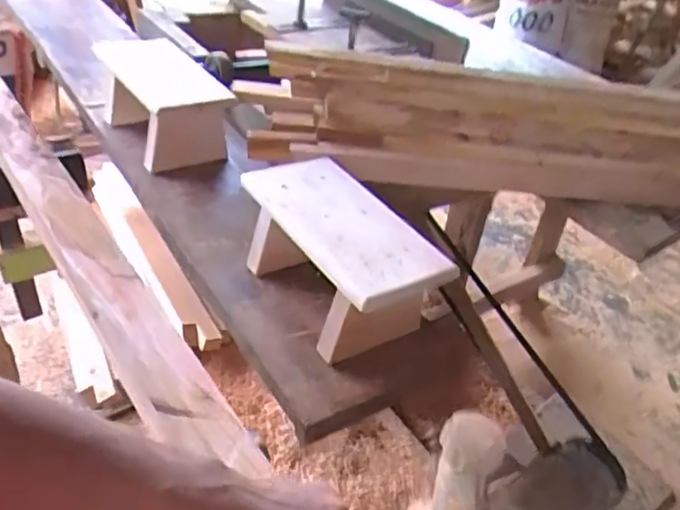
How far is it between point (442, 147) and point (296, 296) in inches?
14.84

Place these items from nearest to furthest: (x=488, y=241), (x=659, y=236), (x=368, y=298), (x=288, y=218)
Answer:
1. (x=368, y=298)
2. (x=288, y=218)
3. (x=659, y=236)
4. (x=488, y=241)

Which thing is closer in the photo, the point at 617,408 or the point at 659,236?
the point at 659,236

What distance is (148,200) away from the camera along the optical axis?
1054mm

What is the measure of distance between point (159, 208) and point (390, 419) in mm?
781

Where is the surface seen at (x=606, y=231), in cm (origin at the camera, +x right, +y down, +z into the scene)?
(50.5, -4.4, 114.5)

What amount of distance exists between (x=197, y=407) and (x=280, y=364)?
41.1 centimetres

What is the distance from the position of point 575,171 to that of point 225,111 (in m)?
0.689

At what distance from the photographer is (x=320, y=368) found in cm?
85.9

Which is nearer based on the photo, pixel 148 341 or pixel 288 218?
pixel 148 341

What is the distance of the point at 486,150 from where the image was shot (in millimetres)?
1107

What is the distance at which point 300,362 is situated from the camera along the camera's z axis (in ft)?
2.869

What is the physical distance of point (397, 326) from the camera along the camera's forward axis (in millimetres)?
848

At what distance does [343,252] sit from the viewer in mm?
815

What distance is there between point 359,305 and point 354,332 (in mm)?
58

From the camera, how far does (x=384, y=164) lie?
43.52 inches

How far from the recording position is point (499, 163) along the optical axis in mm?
1124

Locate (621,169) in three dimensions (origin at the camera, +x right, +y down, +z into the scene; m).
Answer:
(0.526, -0.160, 1.131)

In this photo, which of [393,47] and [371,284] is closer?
[371,284]

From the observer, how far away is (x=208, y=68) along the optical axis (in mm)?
1424

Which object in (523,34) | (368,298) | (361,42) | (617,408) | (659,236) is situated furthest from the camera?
(523,34)

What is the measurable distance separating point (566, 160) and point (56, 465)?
1.033 meters

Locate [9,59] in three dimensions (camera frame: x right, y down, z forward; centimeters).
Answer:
(-128.3, -75.7, 234.6)
